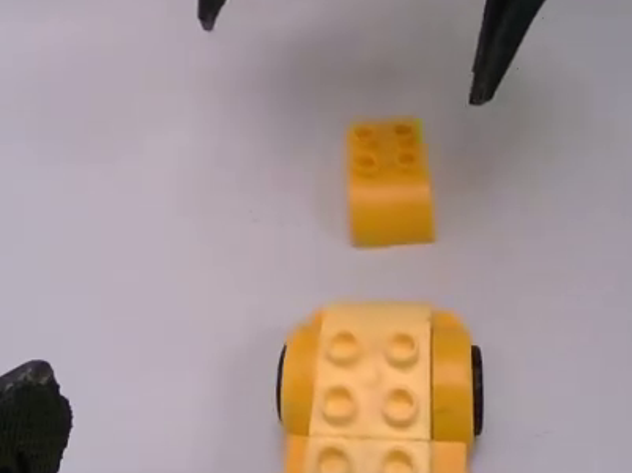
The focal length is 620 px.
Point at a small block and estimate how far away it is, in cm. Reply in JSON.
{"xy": [391, 183], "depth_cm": 23.5}
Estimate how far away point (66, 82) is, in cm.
33.8
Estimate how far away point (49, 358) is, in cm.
22.5
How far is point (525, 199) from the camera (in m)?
0.252
